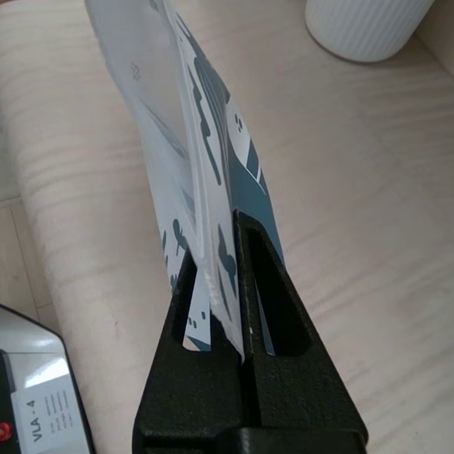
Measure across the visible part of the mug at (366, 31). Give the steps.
Physical size ≈ 8.1 cm
Edges: (309, 31), (414, 31)
Size in pixels = 414 - 309 = 105 px
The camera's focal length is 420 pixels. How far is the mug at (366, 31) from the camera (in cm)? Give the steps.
Distance = focal length * physical size / size in pixels = 420 * 8.1 / 105 = 32.4 cm
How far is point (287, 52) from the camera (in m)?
0.353
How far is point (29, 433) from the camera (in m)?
0.618
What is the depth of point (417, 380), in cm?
24.1
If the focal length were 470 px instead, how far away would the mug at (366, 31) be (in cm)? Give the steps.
Distance = focal length * physical size / size in pixels = 470 * 8.1 / 105 = 36.3 cm
